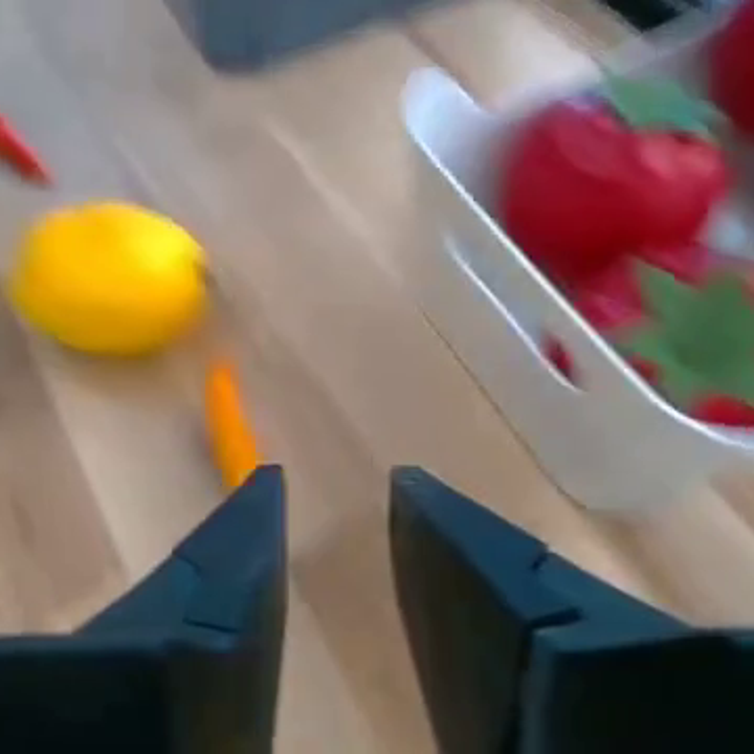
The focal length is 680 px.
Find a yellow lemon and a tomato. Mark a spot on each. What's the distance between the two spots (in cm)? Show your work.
Yellow lemon: at (107, 285), depth ≈ 22.5 cm
Tomato: at (614, 187), depth ≈ 20.1 cm
Offset in the image plane ≈ 15.9 cm
Depth offset = 22.5 − 20.1 = 2.4 cm
Distance = √(offset in the image plane² + depth offset²) = √(15.9² + 2.4²) = 16.1 cm
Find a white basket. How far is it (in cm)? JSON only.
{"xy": [623, 451], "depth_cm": 17.6}
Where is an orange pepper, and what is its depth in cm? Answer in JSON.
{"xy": [227, 422], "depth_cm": 23.0}
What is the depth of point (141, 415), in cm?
24.4
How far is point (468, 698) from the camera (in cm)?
7.4
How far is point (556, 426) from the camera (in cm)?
20.1
